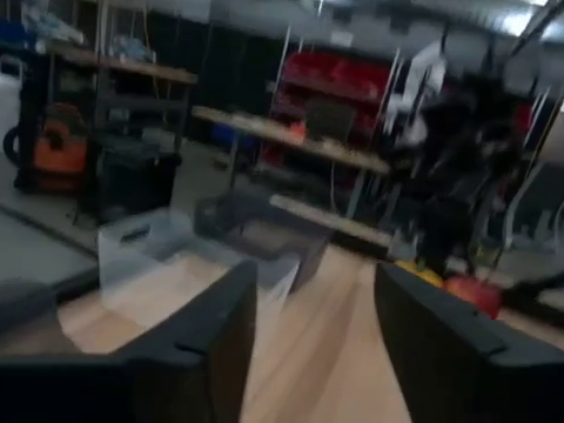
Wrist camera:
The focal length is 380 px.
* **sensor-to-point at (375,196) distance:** 3.46 metres
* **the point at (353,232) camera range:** 0.82 metres
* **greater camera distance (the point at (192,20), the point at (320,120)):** the point at (192,20)
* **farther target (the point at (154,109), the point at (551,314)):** the point at (154,109)
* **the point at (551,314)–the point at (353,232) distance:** 0.38 metres
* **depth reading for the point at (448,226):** 0.67 metres
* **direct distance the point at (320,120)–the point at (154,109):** 1.57 metres
